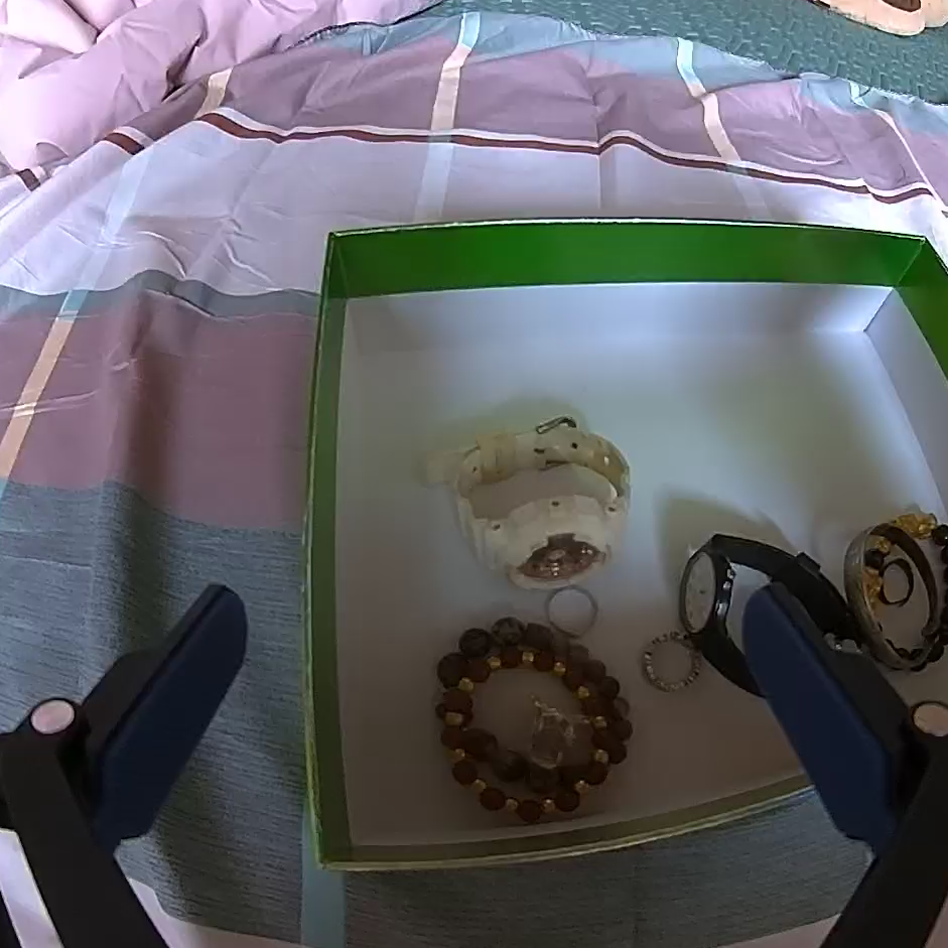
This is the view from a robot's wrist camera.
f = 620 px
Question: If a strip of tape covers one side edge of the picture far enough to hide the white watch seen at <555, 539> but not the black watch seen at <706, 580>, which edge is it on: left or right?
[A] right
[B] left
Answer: [B] left

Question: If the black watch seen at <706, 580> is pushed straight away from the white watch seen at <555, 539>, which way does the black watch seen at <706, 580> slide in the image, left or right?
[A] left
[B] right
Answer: [B] right

